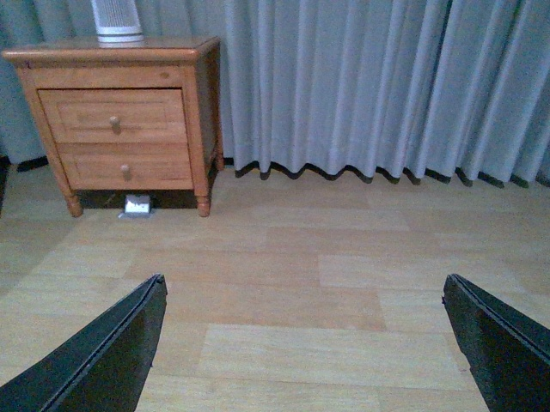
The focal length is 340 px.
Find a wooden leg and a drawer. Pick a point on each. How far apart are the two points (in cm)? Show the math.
Wooden leg: at (73, 203), depth ≈ 104.3 cm
Drawer: at (82, 116), depth ≈ 90.1 cm
Offset in the image plane ≈ 25.5 cm
Depth offset = 104.3 - 90.1 = 14.2 cm
Total distance = √(offset in the image plane² + depth offset²) = √(25.5² + 14.2²) = 29.2 cm
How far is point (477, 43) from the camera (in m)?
1.06
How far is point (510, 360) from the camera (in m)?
0.08
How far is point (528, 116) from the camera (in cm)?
111.3
